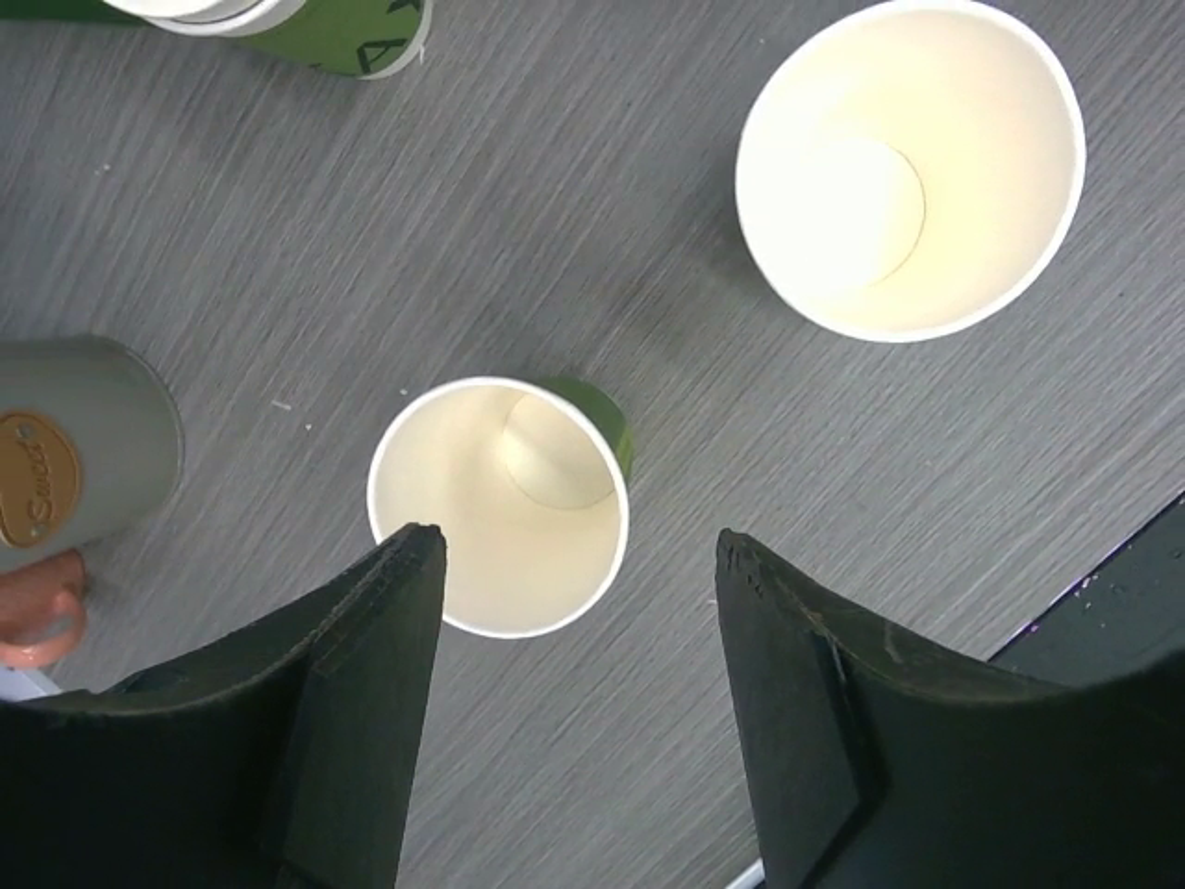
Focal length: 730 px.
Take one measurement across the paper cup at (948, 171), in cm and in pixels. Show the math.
Actual span ≈ 8.8 cm
Opposite edges: (737, 171), (1084, 171)
Apparent span = 1084 - 737 = 347 px
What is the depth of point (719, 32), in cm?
29.3
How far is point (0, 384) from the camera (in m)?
0.298
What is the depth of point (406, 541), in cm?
12.9
